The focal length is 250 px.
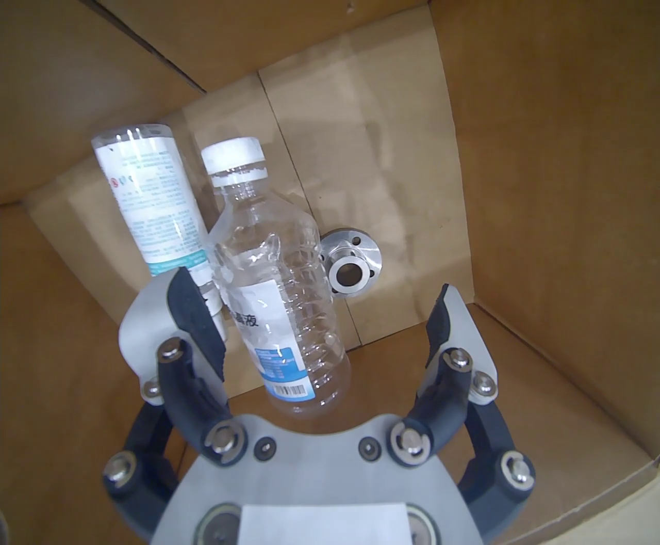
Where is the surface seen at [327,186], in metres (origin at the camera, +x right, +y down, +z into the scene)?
(0.005, -0.063, 0.175)

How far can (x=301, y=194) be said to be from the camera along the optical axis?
6.90 inches

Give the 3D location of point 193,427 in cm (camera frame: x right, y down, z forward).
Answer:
(-3.4, 4.0, 6.3)

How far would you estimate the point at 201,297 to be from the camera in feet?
0.351

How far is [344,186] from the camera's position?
0.176 meters

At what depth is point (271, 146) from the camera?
0.533 feet

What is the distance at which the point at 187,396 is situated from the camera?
0.223 ft

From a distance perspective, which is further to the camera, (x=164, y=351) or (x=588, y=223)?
(x=588, y=223)

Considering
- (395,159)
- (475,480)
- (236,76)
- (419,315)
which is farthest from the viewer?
(419,315)

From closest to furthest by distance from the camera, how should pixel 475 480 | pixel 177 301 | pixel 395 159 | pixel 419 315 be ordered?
pixel 475 480 < pixel 177 301 < pixel 395 159 < pixel 419 315

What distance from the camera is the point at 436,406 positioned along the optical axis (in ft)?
0.221

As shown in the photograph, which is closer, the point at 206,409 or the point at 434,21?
the point at 206,409

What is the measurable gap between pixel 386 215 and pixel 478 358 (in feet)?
0.422

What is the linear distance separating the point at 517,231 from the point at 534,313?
0.060 metres

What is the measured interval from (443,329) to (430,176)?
0.133 m

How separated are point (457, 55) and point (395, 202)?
0.097 meters

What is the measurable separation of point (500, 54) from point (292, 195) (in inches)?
5.59

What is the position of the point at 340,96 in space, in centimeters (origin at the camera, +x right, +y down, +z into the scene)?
(1.2, -11.5, 15.5)

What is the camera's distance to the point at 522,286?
0.555ft

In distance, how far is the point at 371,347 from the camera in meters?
0.232

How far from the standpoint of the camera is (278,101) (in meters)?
0.153

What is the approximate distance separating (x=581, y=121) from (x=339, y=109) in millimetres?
126
